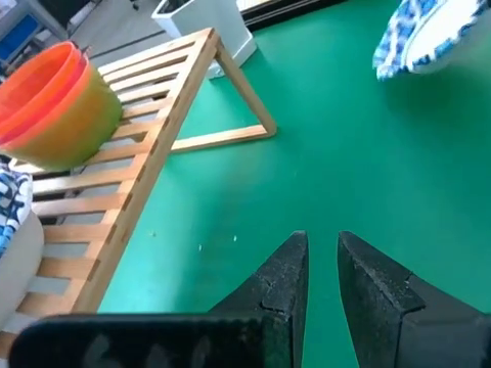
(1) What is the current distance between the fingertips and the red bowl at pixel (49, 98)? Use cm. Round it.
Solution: 28 cm
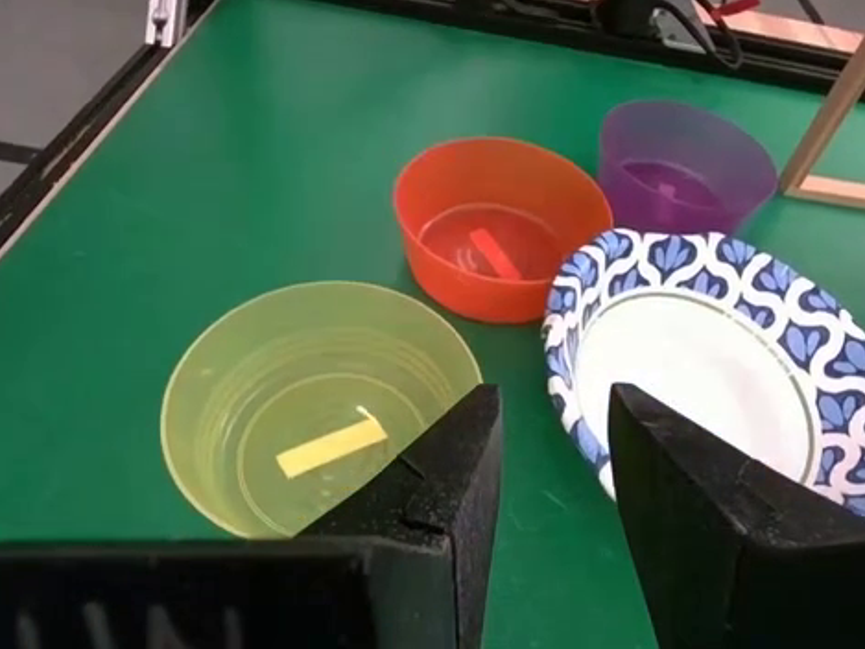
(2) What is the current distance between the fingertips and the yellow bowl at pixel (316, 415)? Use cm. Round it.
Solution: 19 cm
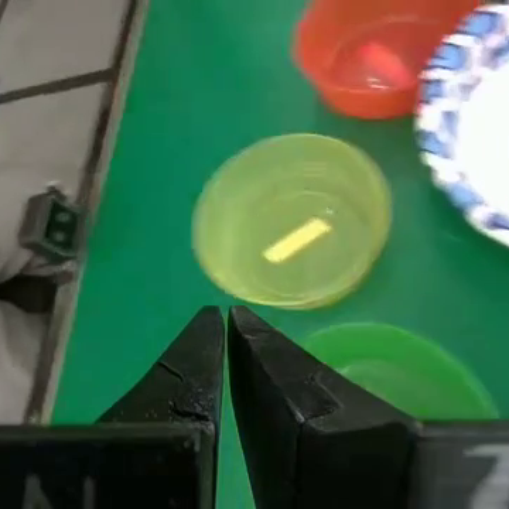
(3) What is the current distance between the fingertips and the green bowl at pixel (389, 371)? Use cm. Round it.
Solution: 21 cm
